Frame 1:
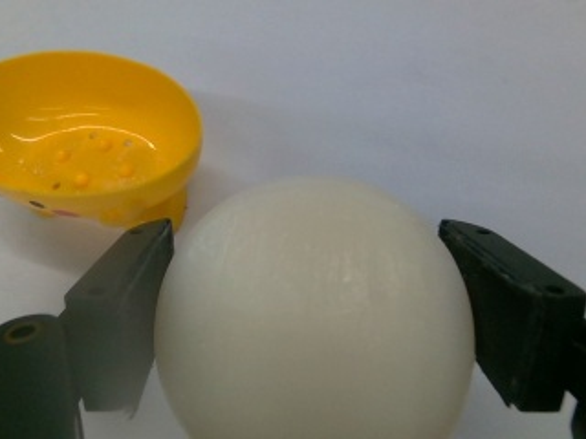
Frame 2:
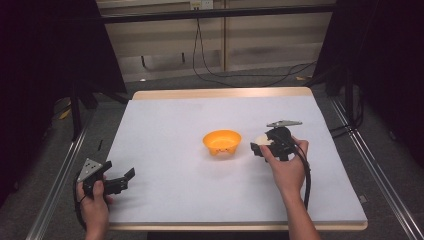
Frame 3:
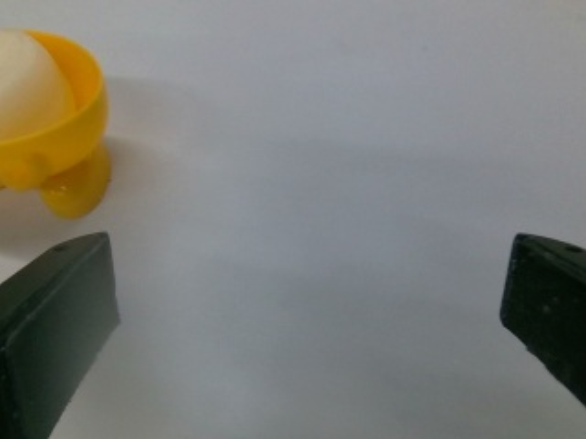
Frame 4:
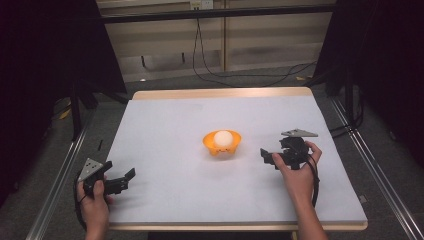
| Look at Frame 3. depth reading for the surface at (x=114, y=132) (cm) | 21.3 |
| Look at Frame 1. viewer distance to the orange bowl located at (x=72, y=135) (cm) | 19.1 |
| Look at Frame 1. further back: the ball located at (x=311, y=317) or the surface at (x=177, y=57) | surface at (x=177, y=57) |
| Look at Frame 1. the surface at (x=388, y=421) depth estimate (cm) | 6.5 |
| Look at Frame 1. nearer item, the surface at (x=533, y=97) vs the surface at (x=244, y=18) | surface at (x=533, y=97) |
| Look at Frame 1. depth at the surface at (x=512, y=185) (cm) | 19.8 |
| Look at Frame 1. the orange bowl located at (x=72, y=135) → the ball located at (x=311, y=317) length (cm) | 17.9 |
